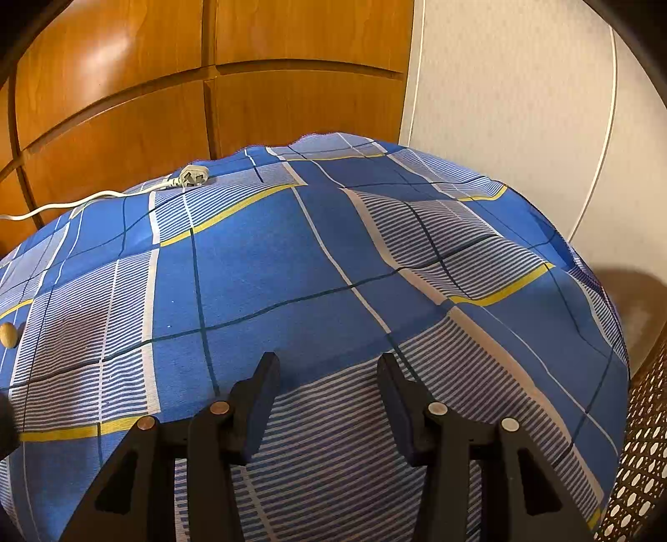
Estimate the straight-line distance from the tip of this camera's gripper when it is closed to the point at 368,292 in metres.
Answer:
0.055

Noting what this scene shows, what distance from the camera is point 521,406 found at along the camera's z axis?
0.084 metres

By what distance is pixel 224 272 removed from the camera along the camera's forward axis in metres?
0.170

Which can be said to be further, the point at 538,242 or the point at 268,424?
the point at 538,242

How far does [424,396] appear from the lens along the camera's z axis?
8.1 centimetres

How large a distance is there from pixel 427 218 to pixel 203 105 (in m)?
0.376

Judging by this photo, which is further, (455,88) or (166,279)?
(455,88)

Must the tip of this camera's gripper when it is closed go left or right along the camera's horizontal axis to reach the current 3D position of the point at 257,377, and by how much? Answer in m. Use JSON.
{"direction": "left", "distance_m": 0.030}

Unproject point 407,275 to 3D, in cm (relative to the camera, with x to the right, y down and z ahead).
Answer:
(5.5, -1.1, 17.4)

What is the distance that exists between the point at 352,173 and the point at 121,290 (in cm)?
29.2

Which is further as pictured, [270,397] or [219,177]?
[219,177]

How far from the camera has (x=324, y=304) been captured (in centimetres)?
15.5

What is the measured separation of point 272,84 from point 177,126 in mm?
169

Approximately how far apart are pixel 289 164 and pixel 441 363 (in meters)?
0.309

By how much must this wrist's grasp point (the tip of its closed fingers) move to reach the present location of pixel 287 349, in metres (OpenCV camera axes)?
(-0.023, -0.006, 0.002)

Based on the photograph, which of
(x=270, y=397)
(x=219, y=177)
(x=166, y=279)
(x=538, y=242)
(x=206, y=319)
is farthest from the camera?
(x=219, y=177)

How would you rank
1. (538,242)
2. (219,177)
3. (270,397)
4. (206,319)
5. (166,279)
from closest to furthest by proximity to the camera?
(270,397), (206,319), (166,279), (538,242), (219,177)

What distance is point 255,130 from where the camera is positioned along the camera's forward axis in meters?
0.364

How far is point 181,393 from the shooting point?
106 millimetres

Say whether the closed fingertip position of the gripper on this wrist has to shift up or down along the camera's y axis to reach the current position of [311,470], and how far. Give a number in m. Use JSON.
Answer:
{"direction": "down", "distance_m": 0.037}

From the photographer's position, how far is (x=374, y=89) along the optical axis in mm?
394

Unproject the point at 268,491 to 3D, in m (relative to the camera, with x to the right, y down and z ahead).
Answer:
(-0.024, 0.081, 0.079)

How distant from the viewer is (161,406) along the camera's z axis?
9.9 centimetres

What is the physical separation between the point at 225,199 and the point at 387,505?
0.241 meters

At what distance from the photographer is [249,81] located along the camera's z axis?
29.4 cm

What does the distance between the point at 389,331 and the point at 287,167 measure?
270mm

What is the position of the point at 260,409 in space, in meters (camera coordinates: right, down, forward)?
(-0.025, 0.043, 0.084)
